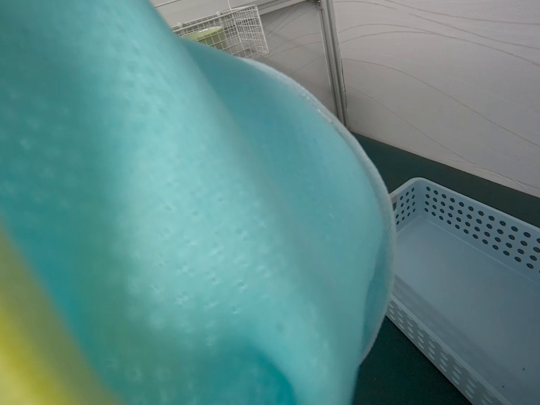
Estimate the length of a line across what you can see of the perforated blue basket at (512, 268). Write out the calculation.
Physical size ≈ 23.2 cm
Opposite edges: (462, 394), (535, 227)
Size in the image = sqrt((535 - 462)^2 + (394 - 227)^2) = 182 px
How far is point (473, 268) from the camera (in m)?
0.42
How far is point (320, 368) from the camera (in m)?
0.07
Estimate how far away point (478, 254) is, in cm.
43.3
